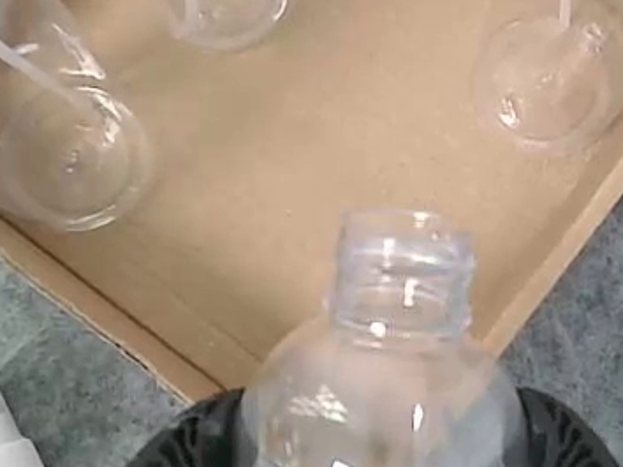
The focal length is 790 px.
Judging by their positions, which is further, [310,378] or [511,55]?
[511,55]

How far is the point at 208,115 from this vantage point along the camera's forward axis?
0.228 meters

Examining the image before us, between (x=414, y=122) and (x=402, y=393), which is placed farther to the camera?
(x=414, y=122)

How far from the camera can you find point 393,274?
4.82 inches

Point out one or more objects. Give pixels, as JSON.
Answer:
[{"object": "clear plastic bottle", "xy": [400, 279]}]

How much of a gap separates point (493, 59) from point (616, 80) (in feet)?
0.114

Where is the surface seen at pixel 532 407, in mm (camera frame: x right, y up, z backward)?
(35, -28, -123)

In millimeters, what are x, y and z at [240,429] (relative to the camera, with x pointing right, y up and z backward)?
(-11, -30, -124)

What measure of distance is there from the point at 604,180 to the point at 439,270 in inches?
2.47

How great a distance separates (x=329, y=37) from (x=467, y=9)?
4.0 cm

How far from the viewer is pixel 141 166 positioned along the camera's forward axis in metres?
0.225

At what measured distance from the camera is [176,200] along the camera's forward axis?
0.733ft

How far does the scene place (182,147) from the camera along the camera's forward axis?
8.92 inches

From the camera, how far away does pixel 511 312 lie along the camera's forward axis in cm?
15.7

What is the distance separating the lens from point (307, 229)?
21.9 centimetres

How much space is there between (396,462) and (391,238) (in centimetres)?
3.4

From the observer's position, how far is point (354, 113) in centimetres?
22.5

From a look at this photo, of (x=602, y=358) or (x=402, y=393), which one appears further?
(x=602, y=358)
